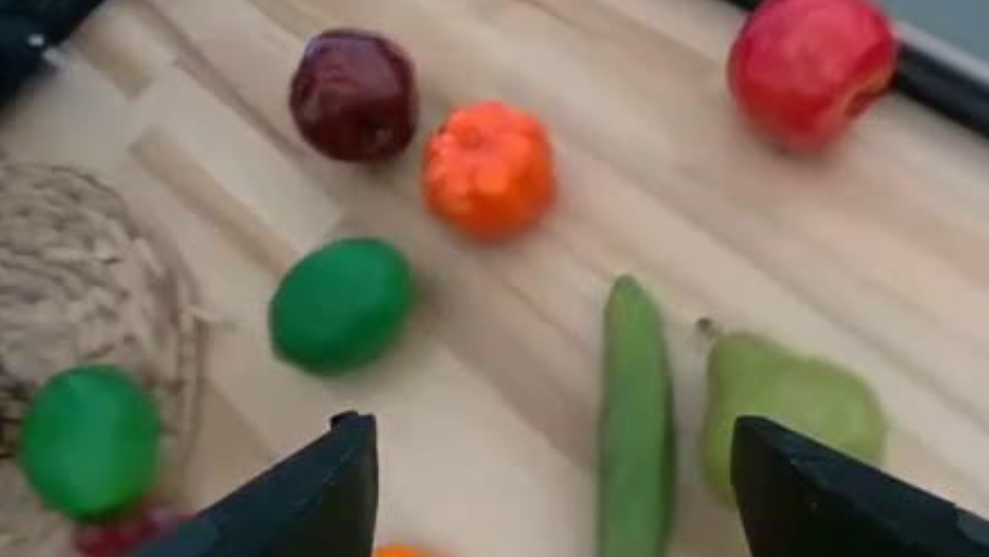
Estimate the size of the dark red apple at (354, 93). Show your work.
Physical size ≈ 7.5 cm
Opposite edges: (354, 30), (354, 161)
Apparent size = 161 - 30 = 131 px
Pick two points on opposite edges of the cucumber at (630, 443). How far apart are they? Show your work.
Physical size ≈ 3.4 cm
Opposite edges: (599, 443), (672, 445)
Apparent size = √((672 - 599)² + (445 - 443)²) = 73 px
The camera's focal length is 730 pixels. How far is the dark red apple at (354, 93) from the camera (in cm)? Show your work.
Distance = focal length · physical size / apparent size = 730 · 7.5 / 131 = 41.8 cm
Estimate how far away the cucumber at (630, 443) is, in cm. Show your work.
Distance = focal length · physical size / apparent size = 730 · 3.4 / 73 = 34.0 cm
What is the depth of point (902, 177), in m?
0.397
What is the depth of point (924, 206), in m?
0.388
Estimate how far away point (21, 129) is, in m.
0.554
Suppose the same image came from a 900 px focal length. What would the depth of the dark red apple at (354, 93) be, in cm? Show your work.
Distance = focal length · physical size / apparent size = 900 · 7.5 / 131 = 51.5 cm
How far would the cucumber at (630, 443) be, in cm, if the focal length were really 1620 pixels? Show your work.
Distance = focal length · physical size / apparent size = 1620 · 3.4 / 73 = 75.5 cm
